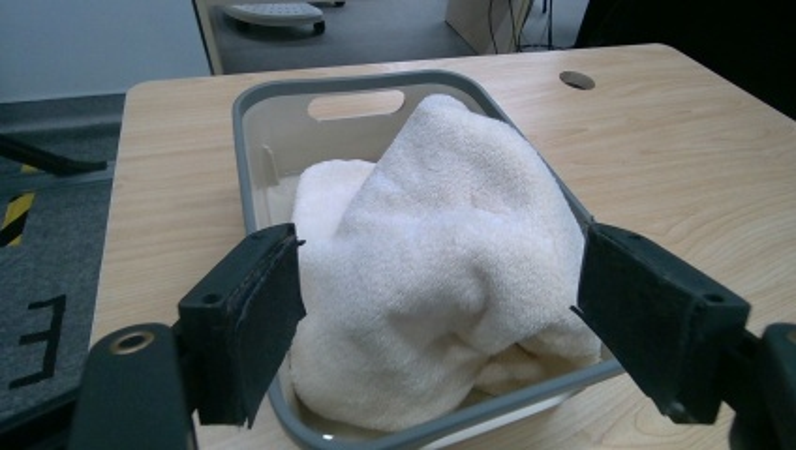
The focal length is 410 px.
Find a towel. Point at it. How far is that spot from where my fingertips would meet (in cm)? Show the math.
Where the fingertips would meet: at (433, 252), depth: about 11.4 cm
Towel: at (440, 231), depth: about 18.7 cm
Forward = object depth - fingertip depth = 18.7 - 11.4 = 7.3 cm
Right of the fingertips: about 1.0 cm
Down from the fingertips: about -0.5 cm
Total distance = sqrt(forward^2 + right^2 + down^2) = sqrt(7.3^2 + 1.0^2 + (-0.5)^2) = 7.4 cm
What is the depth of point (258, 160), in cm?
31.9
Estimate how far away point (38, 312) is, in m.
0.863
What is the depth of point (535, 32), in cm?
185.4
